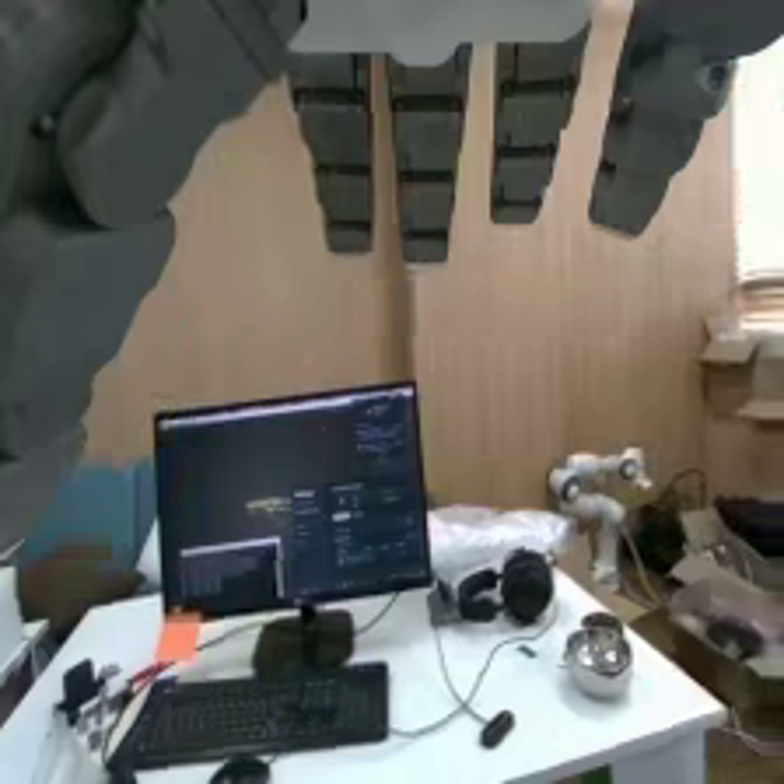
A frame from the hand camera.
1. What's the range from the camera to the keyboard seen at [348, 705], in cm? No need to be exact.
Depth: 81 cm.
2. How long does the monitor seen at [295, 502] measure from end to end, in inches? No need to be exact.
Around 21 in, longest side.
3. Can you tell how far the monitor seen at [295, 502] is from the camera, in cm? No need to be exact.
Somewhere near 98 cm.
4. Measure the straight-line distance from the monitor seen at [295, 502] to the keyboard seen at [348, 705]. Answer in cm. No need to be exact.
31 cm or so.
